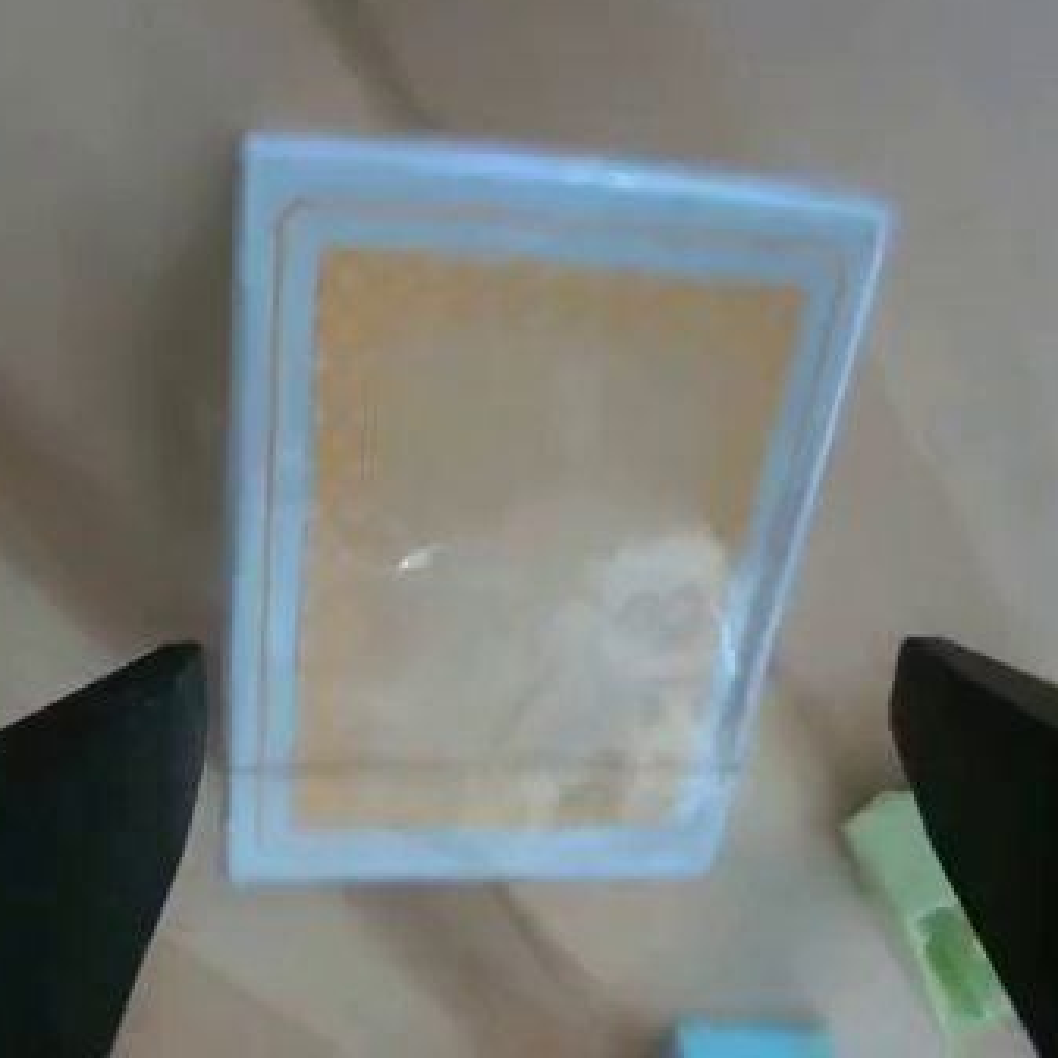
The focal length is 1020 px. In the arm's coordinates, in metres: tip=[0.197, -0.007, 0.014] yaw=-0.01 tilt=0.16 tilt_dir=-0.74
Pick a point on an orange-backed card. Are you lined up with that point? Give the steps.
Orange-backed card: at (535, 510)
Spot straight below the gripper: (535, 604)
Error right in the image ≈ 0.000 m
Error up in the image ≈ 0.012 m
Image right, in the arm's axes = (cos(yaw), sin(yaw)) = (cos(-0.01), sin(-0.01)) = (1.000, -0.010)
Image up, in the arm's axes = (-sin(yaw), cos(yaw)) = (0.010, 1.000)
Move = error right × image right + error up × image up = 0.000 × (1.000, -0.010) + 0.012 × (0.010, 1.000) = (0.000, 0.012) m
New position = tip + move = (0.197, -0.007) + (0.000, 0.012) = (0.197, 0.005) m
Distance to move = √(0.000² + 0.012²) = 0.012 m
Lined up (within 0.02 m)? 0.012 < 0.02, so yes
